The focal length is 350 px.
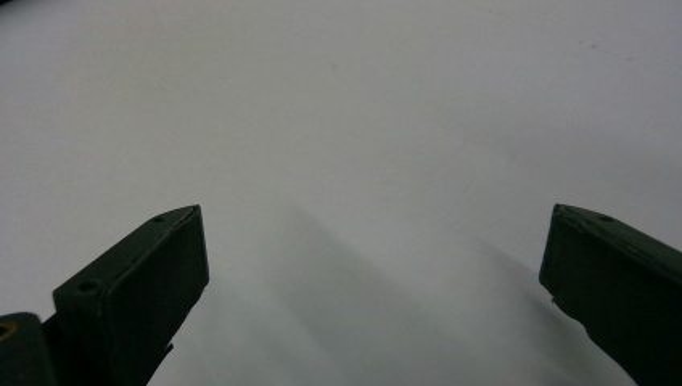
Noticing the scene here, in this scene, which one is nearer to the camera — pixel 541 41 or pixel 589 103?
pixel 589 103

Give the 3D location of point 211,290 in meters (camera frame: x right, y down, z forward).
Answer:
(-0.052, 0.039, 0.140)

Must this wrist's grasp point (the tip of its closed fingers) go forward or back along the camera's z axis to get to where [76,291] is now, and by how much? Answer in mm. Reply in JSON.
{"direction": "back", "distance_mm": 55}

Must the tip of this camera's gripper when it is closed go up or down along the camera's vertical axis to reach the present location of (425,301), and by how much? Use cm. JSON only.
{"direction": "down", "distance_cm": 3.2}

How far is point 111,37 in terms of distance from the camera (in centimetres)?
23.4

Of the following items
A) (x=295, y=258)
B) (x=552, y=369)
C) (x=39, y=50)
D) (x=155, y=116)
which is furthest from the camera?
(x=39, y=50)

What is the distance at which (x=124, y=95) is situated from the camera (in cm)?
20.4

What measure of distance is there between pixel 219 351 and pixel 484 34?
0.19 m

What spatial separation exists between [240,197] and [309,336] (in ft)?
0.23

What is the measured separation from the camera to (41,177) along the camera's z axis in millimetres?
184

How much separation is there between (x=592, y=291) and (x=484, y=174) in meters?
0.07

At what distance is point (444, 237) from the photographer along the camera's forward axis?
134 mm

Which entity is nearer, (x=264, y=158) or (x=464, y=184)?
(x=464, y=184)

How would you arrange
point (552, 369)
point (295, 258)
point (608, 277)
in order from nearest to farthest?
1. point (608, 277)
2. point (552, 369)
3. point (295, 258)

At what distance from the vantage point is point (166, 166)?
174mm

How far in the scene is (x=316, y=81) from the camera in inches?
7.28

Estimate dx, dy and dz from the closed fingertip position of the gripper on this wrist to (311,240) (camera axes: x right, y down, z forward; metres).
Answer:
(-0.021, 0.013, 0.030)

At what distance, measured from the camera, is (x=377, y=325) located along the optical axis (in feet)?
0.40

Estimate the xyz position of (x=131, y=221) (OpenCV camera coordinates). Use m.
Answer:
(-0.098, 0.013, 0.163)

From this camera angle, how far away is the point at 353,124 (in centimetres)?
16.7

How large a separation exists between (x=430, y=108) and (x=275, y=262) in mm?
99

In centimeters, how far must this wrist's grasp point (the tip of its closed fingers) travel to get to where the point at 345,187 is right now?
4.1

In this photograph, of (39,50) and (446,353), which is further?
(39,50)

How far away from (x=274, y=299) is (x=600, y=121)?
153 mm

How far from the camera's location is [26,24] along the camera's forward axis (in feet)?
0.87

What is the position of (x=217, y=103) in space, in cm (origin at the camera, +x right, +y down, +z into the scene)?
(-6.6, -4.8, 18.8)

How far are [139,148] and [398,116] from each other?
134mm
